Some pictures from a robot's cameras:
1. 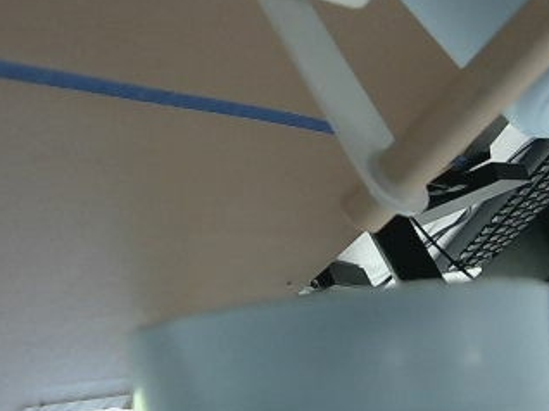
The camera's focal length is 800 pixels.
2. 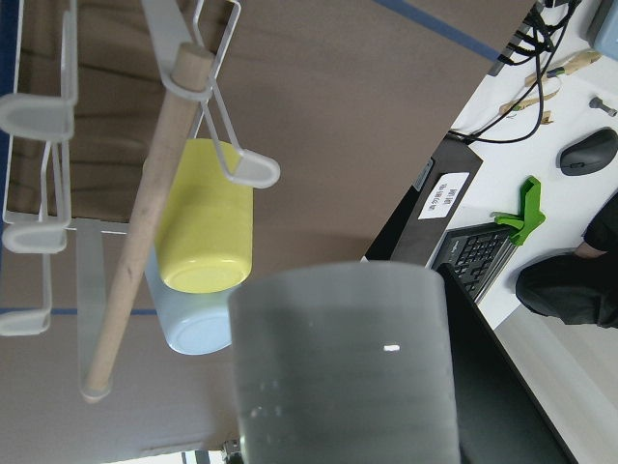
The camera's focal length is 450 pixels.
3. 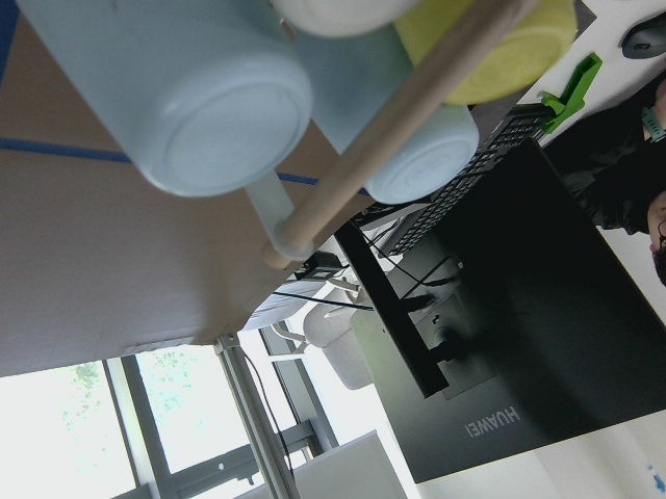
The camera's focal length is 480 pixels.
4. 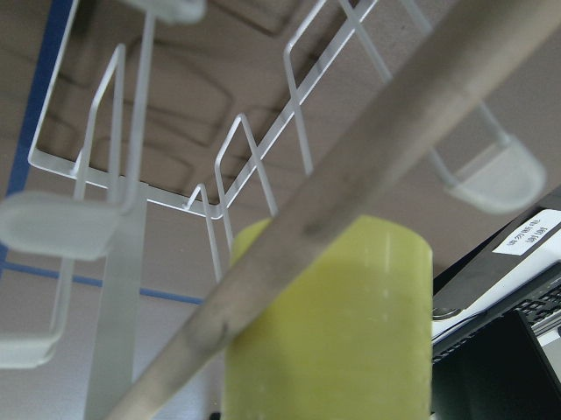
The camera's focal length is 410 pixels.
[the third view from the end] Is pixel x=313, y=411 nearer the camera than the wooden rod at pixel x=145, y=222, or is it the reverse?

Pixel x=313, y=411.

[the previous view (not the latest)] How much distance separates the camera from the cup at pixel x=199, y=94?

12.6 cm.

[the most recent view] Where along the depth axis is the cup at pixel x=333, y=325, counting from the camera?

10.2 cm.

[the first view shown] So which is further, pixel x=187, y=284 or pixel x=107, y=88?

Pixel x=187, y=284.

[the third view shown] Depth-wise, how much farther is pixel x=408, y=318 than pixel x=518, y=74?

48.8 cm.

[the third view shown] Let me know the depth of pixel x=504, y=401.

62.2 cm.

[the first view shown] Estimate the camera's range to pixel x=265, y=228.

57.1 cm.

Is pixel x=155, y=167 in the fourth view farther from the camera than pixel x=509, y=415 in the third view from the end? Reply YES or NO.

NO.

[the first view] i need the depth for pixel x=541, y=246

68.3 cm.

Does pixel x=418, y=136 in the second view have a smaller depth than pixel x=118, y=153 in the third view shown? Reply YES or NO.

NO.

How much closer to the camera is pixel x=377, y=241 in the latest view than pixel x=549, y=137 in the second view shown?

60.3 cm.

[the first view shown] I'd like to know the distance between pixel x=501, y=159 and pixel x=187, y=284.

36.0 cm.

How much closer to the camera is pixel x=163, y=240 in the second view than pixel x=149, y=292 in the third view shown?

28.5 cm.

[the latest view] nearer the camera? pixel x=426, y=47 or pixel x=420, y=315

Pixel x=426, y=47.

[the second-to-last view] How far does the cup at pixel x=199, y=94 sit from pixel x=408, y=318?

58.2 cm.

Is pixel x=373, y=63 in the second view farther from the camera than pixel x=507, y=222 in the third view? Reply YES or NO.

NO.

